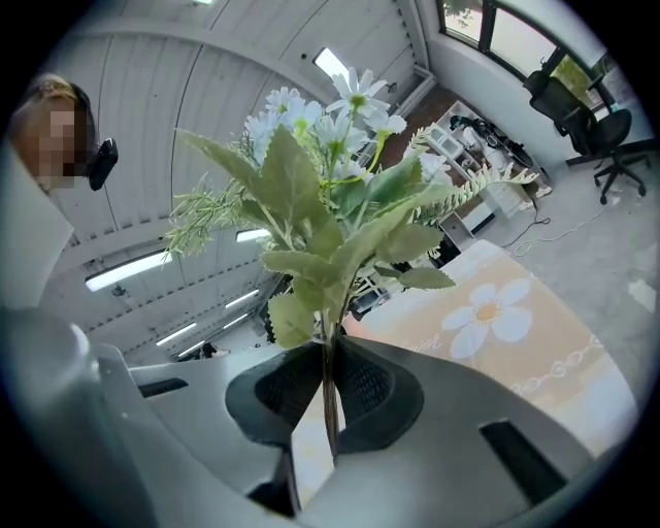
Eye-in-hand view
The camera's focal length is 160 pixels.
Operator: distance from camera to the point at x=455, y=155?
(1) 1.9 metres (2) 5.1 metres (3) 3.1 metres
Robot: (1)
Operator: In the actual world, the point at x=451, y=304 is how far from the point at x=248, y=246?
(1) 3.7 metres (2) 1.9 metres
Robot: (1)
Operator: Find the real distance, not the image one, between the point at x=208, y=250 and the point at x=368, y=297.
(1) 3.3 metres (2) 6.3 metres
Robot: (1)
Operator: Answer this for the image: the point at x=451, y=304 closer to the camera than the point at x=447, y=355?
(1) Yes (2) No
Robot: (2)
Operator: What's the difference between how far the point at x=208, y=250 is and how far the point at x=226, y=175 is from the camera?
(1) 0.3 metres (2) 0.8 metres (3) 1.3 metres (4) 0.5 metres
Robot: (2)
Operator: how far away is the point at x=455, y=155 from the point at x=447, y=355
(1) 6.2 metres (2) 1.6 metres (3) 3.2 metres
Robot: (3)
